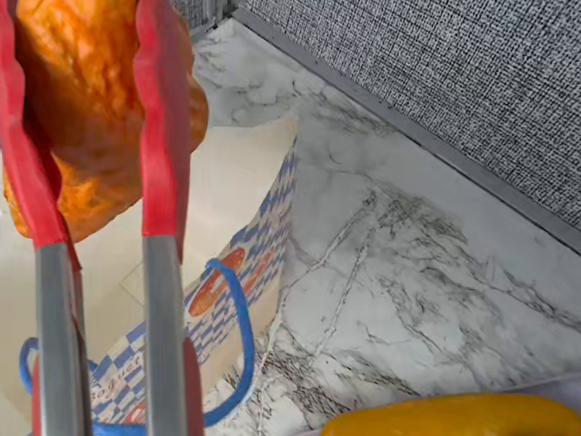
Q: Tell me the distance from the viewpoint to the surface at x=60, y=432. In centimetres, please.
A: Approximately 6.7 centimetres
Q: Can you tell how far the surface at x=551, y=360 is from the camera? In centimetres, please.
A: Approximately 53.7 centimetres
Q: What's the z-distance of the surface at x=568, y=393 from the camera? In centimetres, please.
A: Approximately 51.7 centimetres
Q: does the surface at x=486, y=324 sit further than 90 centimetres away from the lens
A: No
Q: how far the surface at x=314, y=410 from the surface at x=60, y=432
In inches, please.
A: Approximately 17.1 inches
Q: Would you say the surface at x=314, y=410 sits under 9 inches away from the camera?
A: No
